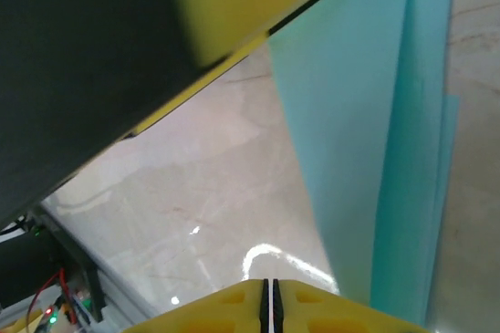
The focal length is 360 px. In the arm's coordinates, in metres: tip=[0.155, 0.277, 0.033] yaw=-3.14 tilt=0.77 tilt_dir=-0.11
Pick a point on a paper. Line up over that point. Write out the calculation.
Paper: pixel (370, 106)
Spot straight below the gripper: (327, 253)
Gap right in the image ≈ 0.010 m
Gap up in the image ≈ 0.047 m
Image right, in the arm's axes = (cos(yaw), sin(yaw)) = (cos(-3.14), sin(-3.14)) = (-1.000, -0.002)
Image up, in the arm's axes = (-sin(yaw), cos(yaw)) = (0.002, -1.000)
Move = gap right × image right + gap up × image up = 0.010 × (-1.000, -0.002) + 0.047 × (0.002, -1.000) = (-0.010, -0.047) m
Goal = tip + move = (0.155, 0.277) + (-0.010, -0.047) = (0.145, 0.230) m
Distance to move = √((-0.010)² + (-0.047)²) = 0.048 m
Lined up to begin with (within 0.02 m)? 0.048 ≥ 0.02, so no
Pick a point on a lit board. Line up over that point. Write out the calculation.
Lit board: pixel (50, 316)
Spot straight below the gripper: (327, 253)
Gap right in the image ≈ -0.320 m
Gap up in the image ≈ -0.224 m
Image right, in the arm's axes = (cos(yaw), sin(yaw)) = (cos(-3.14), sin(-3.14)) = (-1.000, -0.002)
Image up, in the arm's axes = (-sin(yaw), cos(yaw)) = (0.002, -1.000)
Move = gap right × image right + gap up × image up = -0.320 × (-1.000, -0.002) + (-0.224) × (0.002, -1.000) = (0.320, 0.225) m
Goal = tip + move = (0.155, 0.277) + (0.320, 0.225) = (0.475, 0.502) m
Distance to move = √(0.320² + 0.225²) = 0.391 m
Lined up to begin with (within 0.02 m)? 0.391 ≥ 0.02, so no
